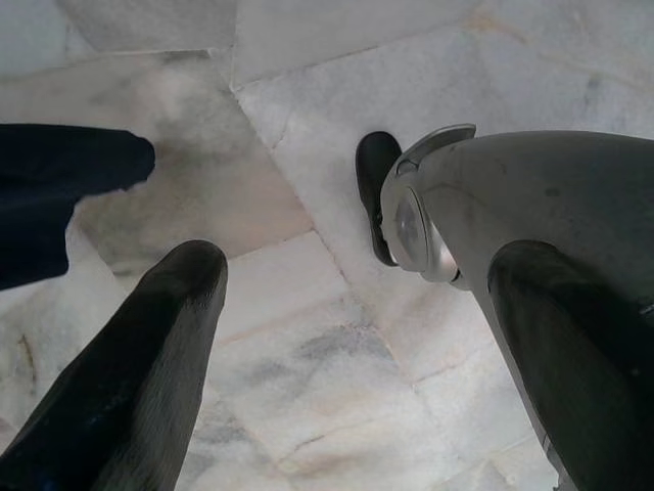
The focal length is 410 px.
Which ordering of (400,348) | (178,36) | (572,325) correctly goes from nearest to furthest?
(572,325), (178,36), (400,348)

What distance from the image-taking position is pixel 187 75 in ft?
1.75

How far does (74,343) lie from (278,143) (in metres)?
0.44

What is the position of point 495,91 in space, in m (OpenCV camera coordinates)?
(0.220, -0.211, 0.551)

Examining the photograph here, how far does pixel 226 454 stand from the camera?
66.0 centimetres

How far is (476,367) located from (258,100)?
0.51 m

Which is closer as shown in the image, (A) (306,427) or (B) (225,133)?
(B) (225,133)

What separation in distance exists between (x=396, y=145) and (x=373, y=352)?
309 mm

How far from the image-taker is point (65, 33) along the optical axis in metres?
0.52

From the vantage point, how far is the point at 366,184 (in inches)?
21.97

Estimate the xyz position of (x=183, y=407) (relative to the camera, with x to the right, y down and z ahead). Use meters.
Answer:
(-0.027, 0.029, 0.074)

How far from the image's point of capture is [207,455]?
65.9 centimetres

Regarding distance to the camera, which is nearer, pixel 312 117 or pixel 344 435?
pixel 312 117

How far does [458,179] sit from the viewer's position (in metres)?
0.19

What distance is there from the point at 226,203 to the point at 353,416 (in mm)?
388

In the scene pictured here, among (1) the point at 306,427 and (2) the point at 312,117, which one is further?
(1) the point at 306,427

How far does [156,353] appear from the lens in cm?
6.1

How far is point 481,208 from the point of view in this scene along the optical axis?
0.524ft

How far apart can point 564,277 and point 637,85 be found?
2.136 feet

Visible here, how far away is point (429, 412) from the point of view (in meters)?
0.66

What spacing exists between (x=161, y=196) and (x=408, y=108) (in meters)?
0.36

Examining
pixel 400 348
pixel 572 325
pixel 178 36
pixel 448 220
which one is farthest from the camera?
pixel 400 348

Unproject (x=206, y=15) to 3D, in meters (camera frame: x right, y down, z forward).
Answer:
(-0.161, -0.297, 0.519)
